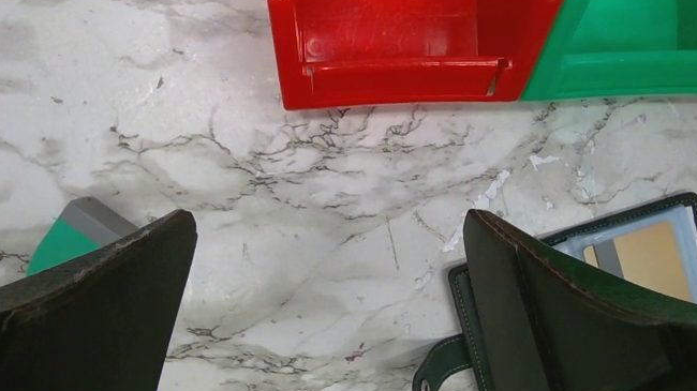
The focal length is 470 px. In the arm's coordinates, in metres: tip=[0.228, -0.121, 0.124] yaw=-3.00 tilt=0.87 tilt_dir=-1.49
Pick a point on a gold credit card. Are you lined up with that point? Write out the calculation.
Gold credit card: pixel (641, 257)
Going straight down, the gripper lands at: (325, 194)
Offset right in the image ≈ 0.183 m
Offset up in the image ≈ -0.037 m
Image right, in the arm's axes = (cos(yaw), sin(yaw)) = (cos(-3.00), sin(-3.00)) = (-0.990, -0.141)
Image up, in the arm's axes = (-sin(yaw), cos(yaw)) = (0.141, -0.990)
Move = offset right × image right + offset up × image up = 0.183 × (-0.990, -0.141) + (-0.037) × (0.141, -0.990) = (-0.186, 0.011) m
Goal = tip + move = (0.228, -0.121) + (-0.186, 0.011) = (0.042, -0.110) m
Distance to move = √((-0.186)² + 0.011²) = 0.186 m
Lined up (within 0.02 m)? 0.186 ≥ 0.02, so no
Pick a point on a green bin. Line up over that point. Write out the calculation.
Green bin: pixel (682, 12)
Going straight down, the gripper lands at: (325, 194)
Offset right in the image ≈ 0.205 m
Offset up in the image ≈ 0.104 m
Image right, in the arm's axes = (cos(yaw), sin(yaw)) = (cos(-3.00), sin(-3.00)) = (-0.990, -0.141)
Image up, in the arm's axes = (-sin(yaw), cos(yaw)) = (0.141, -0.990)
Move = offset right × image right + offset up × image up = 0.205 × (-0.990, -0.141) + 0.104 × (0.141, -0.990) = (-0.188, -0.132) m
Goal = tip + move = (0.228, -0.121) + (-0.188, -0.132) = (0.040, -0.253) m
Distance to move = √((-0.188)² + (-0.132)²) = 0.230 m
Lined up before the move (within 0.02 m)? 0.230 ≥ 0.02, so no
